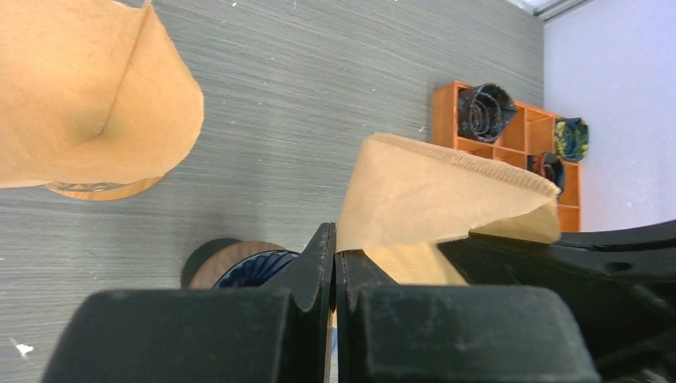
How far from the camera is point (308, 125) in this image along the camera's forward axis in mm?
455

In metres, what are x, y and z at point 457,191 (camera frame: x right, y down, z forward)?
(0.048, -0.001, 0.136)

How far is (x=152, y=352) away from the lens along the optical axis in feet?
0.100

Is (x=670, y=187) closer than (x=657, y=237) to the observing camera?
No

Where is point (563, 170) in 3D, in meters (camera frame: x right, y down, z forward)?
(0.400, -0.042, 0.607)

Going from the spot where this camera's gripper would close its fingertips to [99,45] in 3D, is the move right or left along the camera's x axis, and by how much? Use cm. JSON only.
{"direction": "left", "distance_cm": 12.2}

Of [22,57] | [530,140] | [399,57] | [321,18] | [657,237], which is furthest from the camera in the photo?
[530,140]

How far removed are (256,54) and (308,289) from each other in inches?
16.16

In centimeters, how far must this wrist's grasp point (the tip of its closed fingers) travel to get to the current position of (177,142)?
10.0

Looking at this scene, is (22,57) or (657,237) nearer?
(657,237)

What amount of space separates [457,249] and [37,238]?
0.367 metres

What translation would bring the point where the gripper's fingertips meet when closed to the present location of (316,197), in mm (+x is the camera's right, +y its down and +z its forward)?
(-25, -13, 304)

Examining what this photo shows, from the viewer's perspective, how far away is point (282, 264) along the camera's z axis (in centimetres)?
22.8

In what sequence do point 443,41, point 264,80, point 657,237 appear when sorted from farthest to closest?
point 443,41 → point 264,80 → point 657,237

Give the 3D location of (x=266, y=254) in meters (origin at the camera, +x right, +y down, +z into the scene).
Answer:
(-0.046, 0.039, 0.222)

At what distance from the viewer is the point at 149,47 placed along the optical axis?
182 millimetres

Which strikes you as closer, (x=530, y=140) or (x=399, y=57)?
(x=399, y=57)

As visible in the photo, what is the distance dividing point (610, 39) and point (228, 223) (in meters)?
0.760

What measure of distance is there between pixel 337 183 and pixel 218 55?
215mm

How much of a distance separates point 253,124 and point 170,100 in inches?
9.03

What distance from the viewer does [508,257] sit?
156 millimetres

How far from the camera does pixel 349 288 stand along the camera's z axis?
7.9 cm

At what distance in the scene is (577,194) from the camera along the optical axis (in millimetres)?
669

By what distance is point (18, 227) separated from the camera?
1.017 ft

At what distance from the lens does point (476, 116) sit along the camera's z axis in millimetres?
519

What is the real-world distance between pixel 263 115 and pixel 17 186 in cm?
29.8

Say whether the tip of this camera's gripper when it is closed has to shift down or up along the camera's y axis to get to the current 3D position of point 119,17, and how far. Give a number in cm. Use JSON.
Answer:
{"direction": "up", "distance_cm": 10.4}
